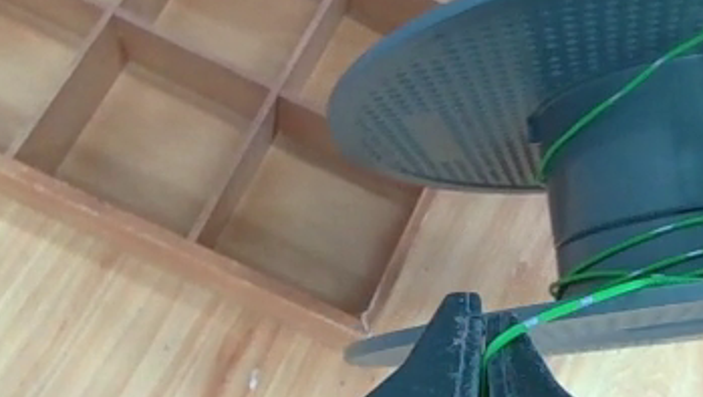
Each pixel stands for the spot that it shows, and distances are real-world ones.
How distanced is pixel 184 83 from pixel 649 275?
30.8cm

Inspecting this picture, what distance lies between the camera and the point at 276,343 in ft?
1.40

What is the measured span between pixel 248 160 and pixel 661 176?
25.7 cm

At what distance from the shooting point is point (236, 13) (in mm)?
480

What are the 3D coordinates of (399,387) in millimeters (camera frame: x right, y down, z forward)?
(6, 22, 102)

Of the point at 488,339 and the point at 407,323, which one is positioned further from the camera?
the point at 407,323

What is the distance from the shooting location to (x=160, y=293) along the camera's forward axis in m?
0.43

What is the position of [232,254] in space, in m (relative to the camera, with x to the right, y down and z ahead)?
(-0.055, 0.027, 0.434)

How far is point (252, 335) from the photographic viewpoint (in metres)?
0.42

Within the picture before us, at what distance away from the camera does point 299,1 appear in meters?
0.48

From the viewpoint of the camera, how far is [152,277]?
0.43 meters

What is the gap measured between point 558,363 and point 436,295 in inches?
2.81

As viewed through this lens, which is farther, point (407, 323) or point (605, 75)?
point (407, 323)

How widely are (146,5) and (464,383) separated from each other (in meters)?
0.39

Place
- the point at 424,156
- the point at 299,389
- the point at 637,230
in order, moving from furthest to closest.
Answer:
1. the point at 299,389
2. the point at 424,156
3. the point at 637,230

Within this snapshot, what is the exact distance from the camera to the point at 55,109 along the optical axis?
0.41 m

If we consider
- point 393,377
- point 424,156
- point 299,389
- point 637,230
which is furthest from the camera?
point 299,389

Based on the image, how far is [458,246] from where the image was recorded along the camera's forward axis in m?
0.45

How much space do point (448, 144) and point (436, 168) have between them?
0.064 ft

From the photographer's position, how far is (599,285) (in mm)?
210

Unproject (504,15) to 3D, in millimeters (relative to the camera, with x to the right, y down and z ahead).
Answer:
(32, -37, 176)

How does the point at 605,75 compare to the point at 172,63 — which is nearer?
the point at 605,75

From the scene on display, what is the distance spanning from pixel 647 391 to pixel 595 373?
0.03 m
